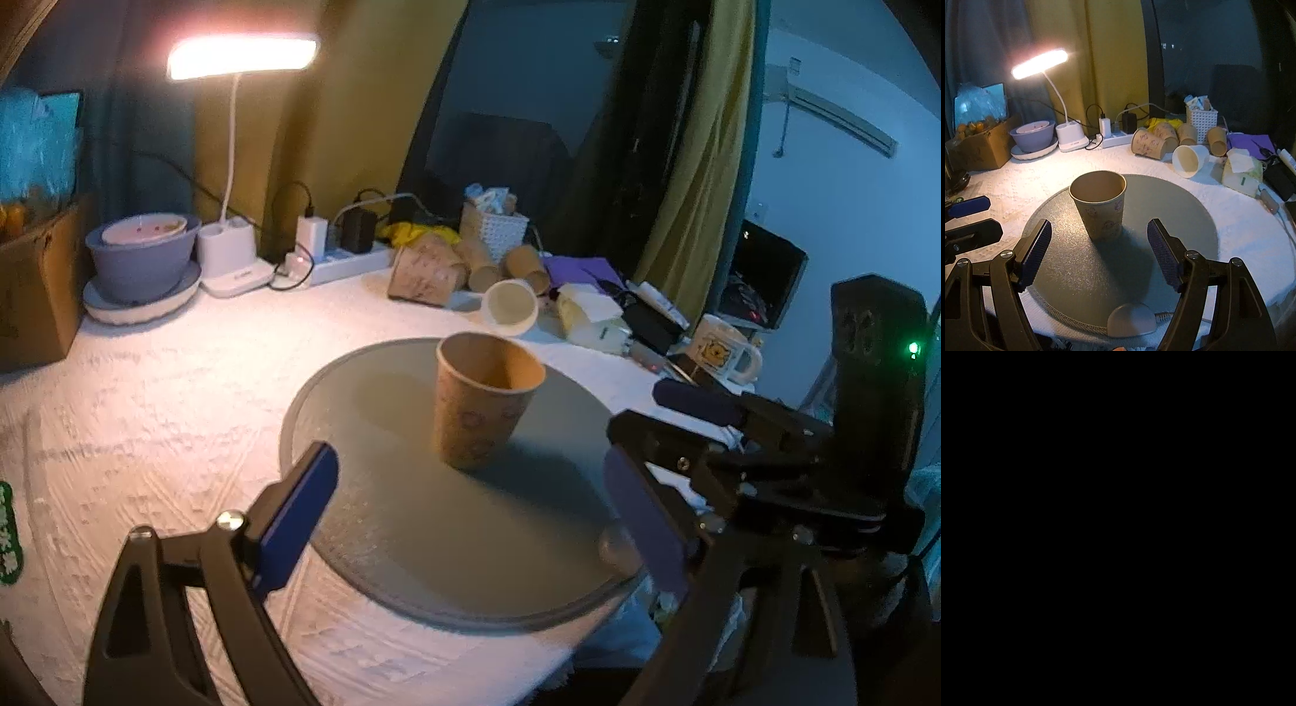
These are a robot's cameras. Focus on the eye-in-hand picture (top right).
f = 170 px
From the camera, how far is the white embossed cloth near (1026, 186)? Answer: around 37.4 cm
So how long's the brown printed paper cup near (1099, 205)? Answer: around 9.7 cm
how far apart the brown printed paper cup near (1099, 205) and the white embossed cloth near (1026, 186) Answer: around 26.6 cm
